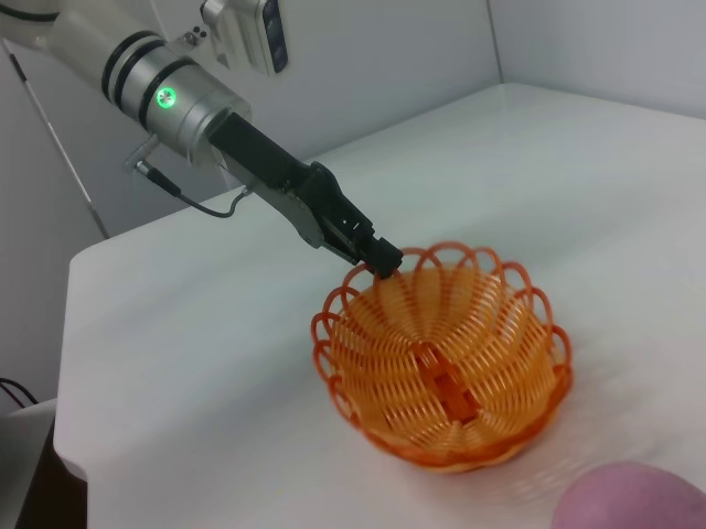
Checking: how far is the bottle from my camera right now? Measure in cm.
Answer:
This image doesn't seem to have a bottle in it.
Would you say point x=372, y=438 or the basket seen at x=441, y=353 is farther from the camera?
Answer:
The basket seen at x=441, y=353
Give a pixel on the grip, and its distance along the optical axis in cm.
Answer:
x=381, y=259, 42.3 centimetres
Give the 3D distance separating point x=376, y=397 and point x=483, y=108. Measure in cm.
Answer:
55.2 centimetres
